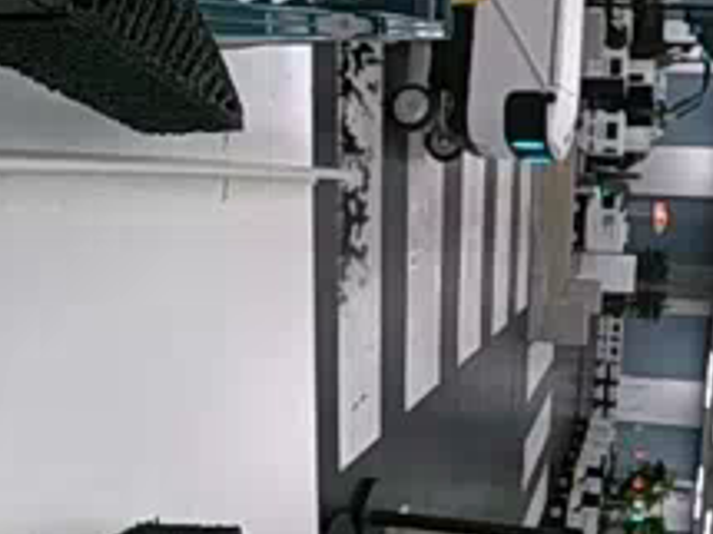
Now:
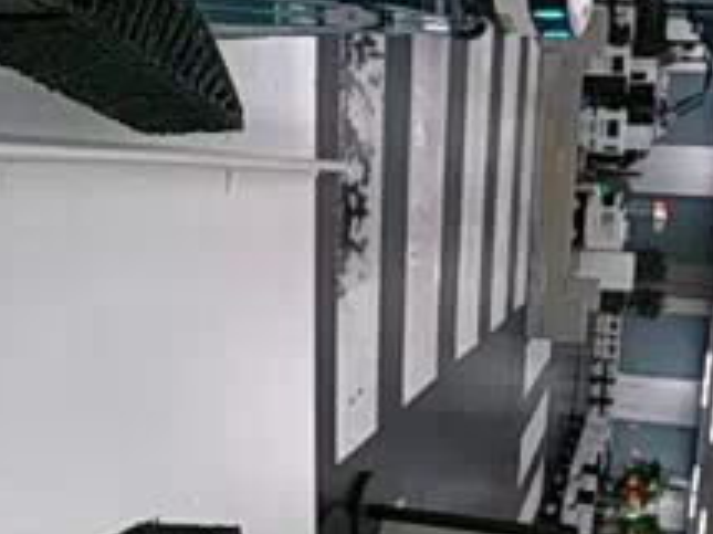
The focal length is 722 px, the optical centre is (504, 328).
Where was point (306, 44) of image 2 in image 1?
[301, 53]
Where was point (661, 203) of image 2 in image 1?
[661, 204]
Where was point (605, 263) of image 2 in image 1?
[606, 265]
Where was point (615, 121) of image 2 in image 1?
[613, 123]
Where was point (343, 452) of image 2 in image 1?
[346, 459]
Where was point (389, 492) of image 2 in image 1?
[393, 498]
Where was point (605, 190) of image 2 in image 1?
[604, 193]
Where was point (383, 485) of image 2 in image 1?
[386, 492]
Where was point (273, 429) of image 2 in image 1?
[274, 437]
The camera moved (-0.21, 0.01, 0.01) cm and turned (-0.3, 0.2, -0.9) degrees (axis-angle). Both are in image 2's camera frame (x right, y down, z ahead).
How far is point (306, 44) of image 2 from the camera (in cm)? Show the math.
Match in image 1: (301, 53)
Lens distortion: small
Corrected for the turn = (301, 53) rotated by (0.3, -0.2, 0.9) degrees = (302, 45)
Shift in x = 302 - 306 = -4 px, too small to triangulate
Depth by eye ~ 61.6 cm
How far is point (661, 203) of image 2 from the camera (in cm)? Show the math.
Match in image 1: (661, 204)
Lens distortion: small
Corrected for the turn = (661, 204) rotated by (0.3, -0.2, 0.9) degrees = (660, 203)
Shift in x = 660 - 661 = -1 px, too small to triangulate
Depth by eye ~ 1190.3 cm
